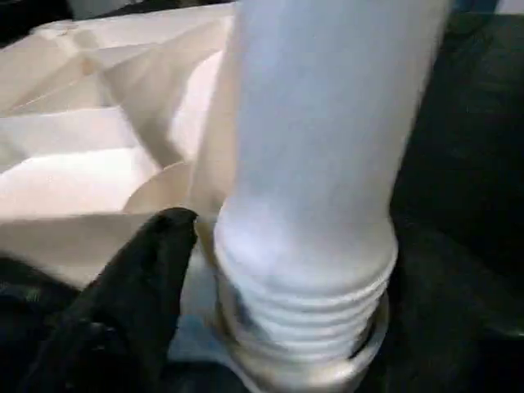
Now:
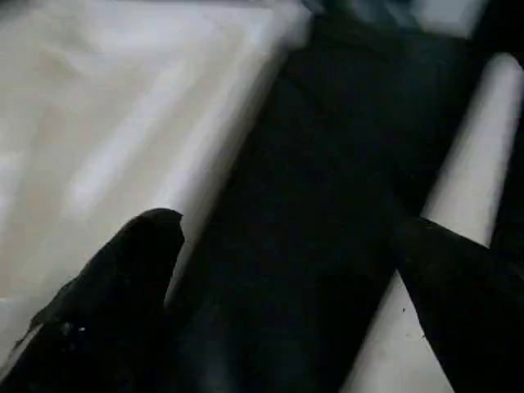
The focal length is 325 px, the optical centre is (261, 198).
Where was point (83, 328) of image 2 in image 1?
on the gripper
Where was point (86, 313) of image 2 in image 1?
on the gripper
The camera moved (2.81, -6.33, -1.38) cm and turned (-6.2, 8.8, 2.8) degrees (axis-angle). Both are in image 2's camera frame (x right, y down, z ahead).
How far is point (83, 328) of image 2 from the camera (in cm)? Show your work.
In image 1: it moves with the camera, so can't triangulate
Depth ~ 6.2 cm
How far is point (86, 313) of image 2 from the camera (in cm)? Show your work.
In image 1: it moves with the camera, so can't triangulate
Depth ~ 6.5 cm
